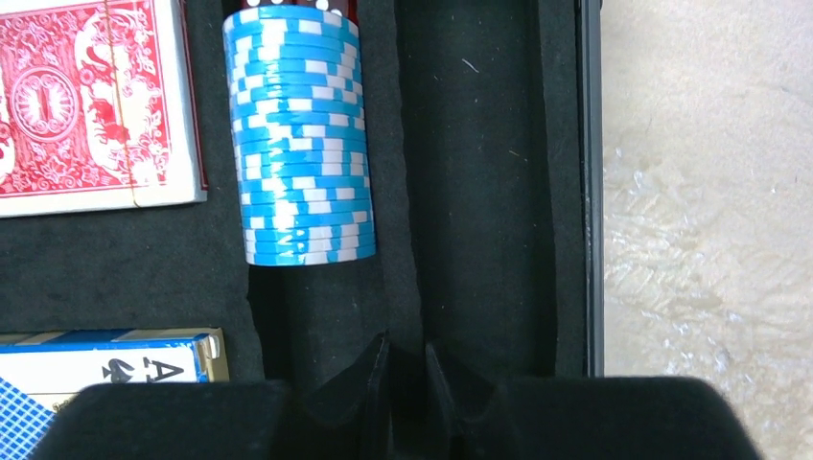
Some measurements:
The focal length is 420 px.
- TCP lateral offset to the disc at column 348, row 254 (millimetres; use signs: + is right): -17
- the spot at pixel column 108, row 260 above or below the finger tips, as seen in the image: above
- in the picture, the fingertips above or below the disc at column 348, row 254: below
